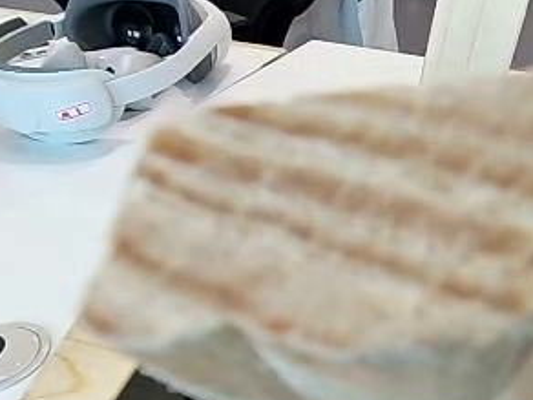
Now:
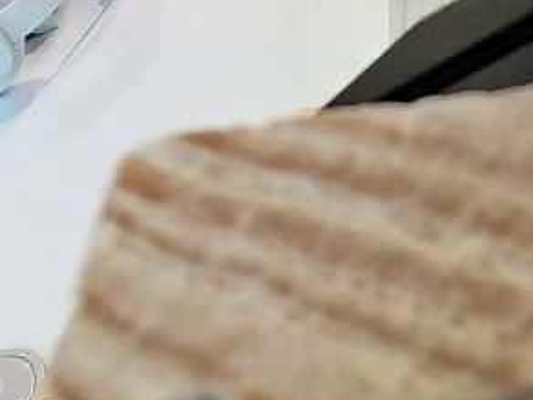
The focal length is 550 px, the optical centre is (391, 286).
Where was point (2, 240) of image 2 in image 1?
[48, 242]
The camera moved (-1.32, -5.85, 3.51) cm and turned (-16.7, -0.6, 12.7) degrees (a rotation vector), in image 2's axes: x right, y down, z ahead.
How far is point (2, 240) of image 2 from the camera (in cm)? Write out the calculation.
Same point in image 1: (48, 242)
Lens distortion: small
Without the rotation = (48, 242) rotated by (16.7, 0.6, -12.7) degrees = (21, 156)
Parallax in y = 156 - 240 = -84 px
Pixels from centre = 156 - 286 = -130 px
Depth = (focal length * move down - pixels from centre * move ahead) / parallax = (550 * (-5.85) - (-130) * 3.51) / (-84) = (-3217.5 - (-456.3)) / (-84) = -2761.2 / (-84) = 32.9 cm
